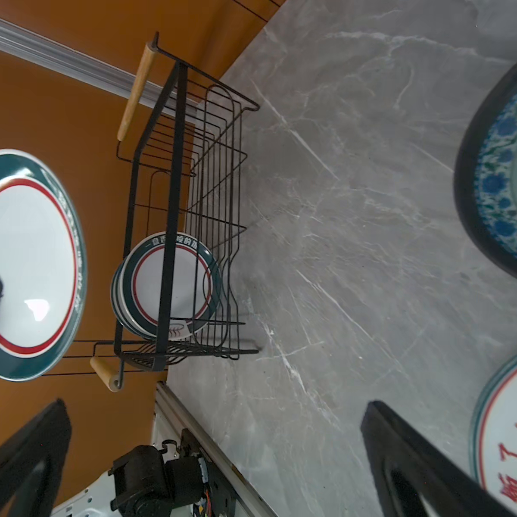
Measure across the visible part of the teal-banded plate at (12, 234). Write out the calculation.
True span: about 17.7 cm
Edges: (10, 149), (16, 380)
Span in pixels = sqrt((16 - 10)^2 + (380 - 149)^2) = 231 px
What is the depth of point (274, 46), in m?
0.496
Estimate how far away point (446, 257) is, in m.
0.229
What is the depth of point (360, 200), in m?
0.306
